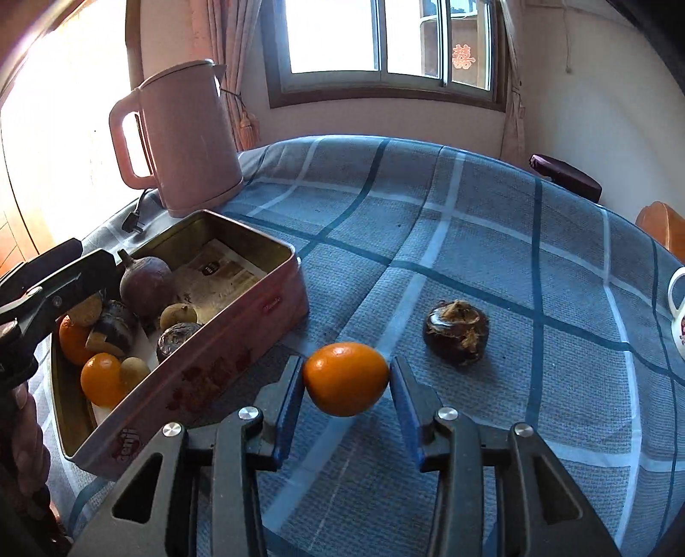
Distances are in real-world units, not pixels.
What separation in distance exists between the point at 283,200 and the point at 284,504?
1.047ft

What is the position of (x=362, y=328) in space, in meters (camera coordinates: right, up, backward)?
(0.011, -0.022, -0.170)

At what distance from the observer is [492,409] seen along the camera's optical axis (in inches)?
4.84

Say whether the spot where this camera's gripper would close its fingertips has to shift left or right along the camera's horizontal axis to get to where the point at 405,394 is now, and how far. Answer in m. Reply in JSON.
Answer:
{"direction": "right", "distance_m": 0.020}

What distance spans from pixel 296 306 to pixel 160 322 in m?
0.102

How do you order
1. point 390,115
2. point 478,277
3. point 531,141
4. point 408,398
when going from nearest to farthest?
point 408,398, point 478,277, point 390,115, point 531,141

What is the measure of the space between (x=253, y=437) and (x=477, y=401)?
121 millimetres

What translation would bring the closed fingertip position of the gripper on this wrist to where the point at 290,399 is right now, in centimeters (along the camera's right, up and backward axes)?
(-2.1, -0.1, 4.2)

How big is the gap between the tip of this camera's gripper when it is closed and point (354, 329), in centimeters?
4.4

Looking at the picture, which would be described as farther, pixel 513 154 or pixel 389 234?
pixel 513 154

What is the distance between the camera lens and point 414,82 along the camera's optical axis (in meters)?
1.100

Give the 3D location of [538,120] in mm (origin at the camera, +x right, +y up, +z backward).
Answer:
(1633, 1474, -1388)

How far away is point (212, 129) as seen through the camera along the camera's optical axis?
280mm

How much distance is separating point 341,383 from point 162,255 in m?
0.215

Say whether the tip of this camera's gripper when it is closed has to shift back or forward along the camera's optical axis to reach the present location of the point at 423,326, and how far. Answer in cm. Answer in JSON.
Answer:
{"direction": "forward", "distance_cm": 2.6}

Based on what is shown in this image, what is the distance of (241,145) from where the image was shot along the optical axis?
2.636 ft

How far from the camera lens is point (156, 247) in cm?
19.7

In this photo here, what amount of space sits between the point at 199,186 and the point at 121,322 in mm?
242

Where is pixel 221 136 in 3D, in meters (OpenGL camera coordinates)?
(-0.178, 0.229, -0.298)

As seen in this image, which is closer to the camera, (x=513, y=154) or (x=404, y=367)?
(x=404, y=367)

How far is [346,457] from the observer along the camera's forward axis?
0.368ft

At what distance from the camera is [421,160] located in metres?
0.287

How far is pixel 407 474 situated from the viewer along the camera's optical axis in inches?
4.07

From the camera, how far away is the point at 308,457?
112 mm

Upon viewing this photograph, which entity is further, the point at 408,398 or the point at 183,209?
the point at 183,209

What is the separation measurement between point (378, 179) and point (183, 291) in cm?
25.4

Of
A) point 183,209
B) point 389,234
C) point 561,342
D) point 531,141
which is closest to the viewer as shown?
point 561,342
